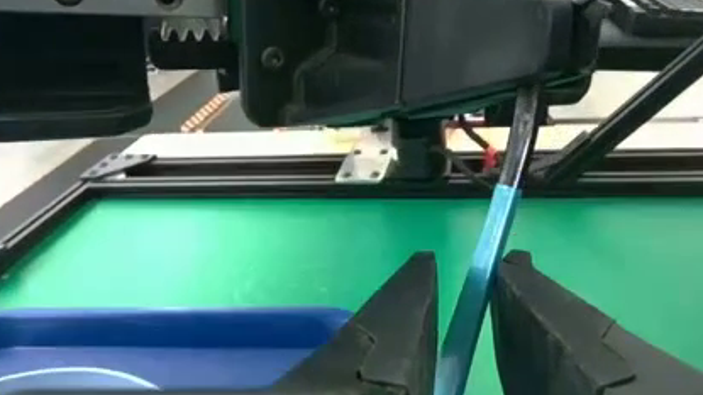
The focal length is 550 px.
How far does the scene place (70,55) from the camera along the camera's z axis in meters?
0.13

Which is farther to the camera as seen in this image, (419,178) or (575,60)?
(419,178)

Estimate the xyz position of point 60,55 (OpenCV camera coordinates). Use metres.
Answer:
(-0.063, -0.031, 0.126)

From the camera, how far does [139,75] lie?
135 mm

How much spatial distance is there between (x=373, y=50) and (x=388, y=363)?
0.08 metres

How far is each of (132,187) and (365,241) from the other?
0.913 feet

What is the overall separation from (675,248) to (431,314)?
427 millimetres

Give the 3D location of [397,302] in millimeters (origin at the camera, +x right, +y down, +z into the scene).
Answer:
(7, 15, 80)

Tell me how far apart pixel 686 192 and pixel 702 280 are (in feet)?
0.42

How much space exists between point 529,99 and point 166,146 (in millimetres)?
664

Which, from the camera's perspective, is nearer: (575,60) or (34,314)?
(575,60)

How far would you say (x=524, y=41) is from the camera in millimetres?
101

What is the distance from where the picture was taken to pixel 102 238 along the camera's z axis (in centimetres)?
55.1

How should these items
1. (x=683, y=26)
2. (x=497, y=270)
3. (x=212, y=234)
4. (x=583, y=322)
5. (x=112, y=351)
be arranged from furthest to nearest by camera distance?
(x=683, y=26) → (x=212, y=234) → (x=112, y=351) → (x=497, y=270) → (x=583, y=322)

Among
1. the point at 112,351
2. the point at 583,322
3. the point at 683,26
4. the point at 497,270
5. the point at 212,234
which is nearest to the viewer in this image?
the point at 583,322

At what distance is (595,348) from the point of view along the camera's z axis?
6.4cm

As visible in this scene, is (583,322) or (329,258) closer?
(583,322)

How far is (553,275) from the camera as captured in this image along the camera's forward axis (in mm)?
417

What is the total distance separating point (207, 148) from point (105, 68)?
1.910 feet

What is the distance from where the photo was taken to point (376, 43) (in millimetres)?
121

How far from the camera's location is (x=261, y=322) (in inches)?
15.11

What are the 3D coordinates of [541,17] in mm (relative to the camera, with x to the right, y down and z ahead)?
(35, -33, 98)

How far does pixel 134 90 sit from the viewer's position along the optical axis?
13.4 centimetres
